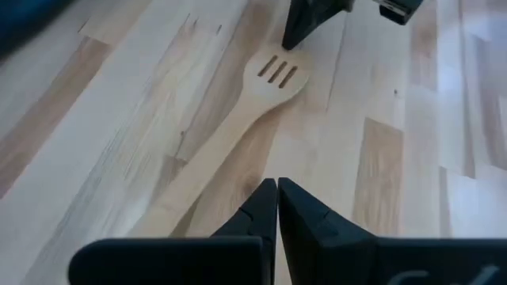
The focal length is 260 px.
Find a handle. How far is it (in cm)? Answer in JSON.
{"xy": [157, 222], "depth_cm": 19.2}
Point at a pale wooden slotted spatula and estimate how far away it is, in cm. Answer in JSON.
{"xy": [277, 71], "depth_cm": 27.6}
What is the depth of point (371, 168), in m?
0.25
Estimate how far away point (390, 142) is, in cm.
26.9
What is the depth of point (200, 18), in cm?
28.4
